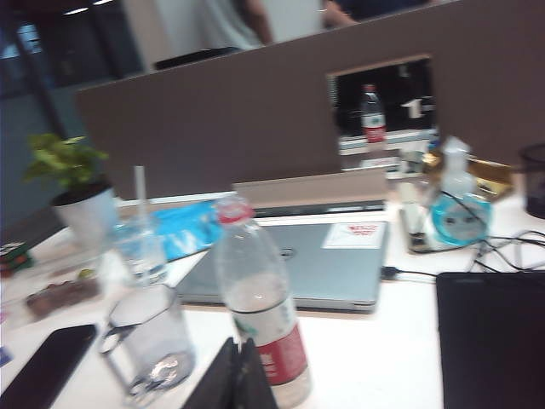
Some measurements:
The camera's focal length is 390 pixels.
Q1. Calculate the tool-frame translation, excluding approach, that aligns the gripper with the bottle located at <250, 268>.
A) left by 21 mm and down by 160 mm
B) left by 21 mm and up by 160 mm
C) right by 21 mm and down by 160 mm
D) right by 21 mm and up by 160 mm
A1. A

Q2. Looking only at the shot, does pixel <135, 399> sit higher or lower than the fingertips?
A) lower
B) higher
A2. A

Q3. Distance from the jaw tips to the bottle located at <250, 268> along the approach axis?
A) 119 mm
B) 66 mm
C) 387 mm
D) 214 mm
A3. D

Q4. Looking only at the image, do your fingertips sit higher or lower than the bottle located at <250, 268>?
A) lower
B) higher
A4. A

